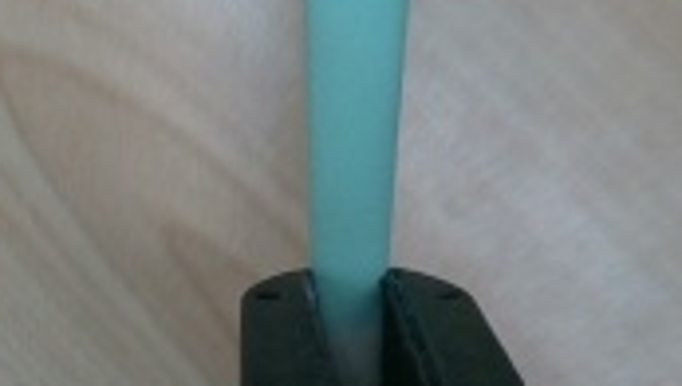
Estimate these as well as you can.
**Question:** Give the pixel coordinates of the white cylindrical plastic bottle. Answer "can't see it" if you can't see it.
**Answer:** can't see it

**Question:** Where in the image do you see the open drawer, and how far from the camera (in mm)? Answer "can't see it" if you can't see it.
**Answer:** can't see it

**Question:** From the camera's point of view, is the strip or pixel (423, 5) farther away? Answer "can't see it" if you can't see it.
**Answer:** pixel (423, 5)

